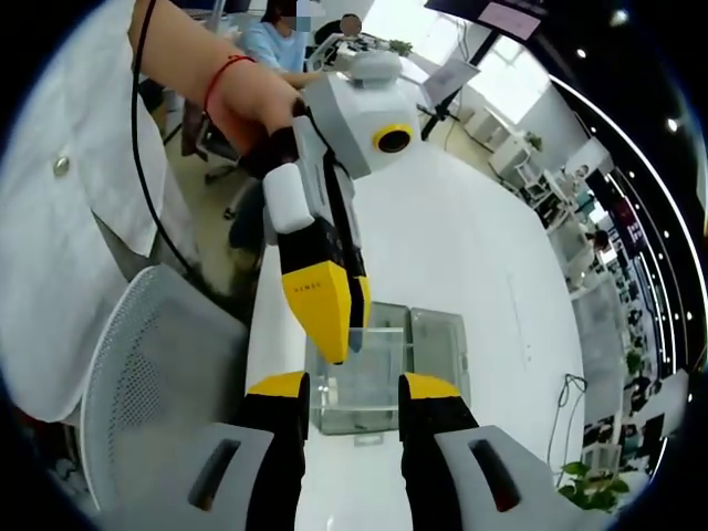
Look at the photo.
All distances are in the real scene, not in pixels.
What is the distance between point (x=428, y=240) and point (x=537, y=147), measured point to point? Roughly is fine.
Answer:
423 centimeters
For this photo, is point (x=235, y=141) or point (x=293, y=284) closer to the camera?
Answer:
point (x=293, y=284)
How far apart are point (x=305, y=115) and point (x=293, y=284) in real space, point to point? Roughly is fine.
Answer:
10 centimeters
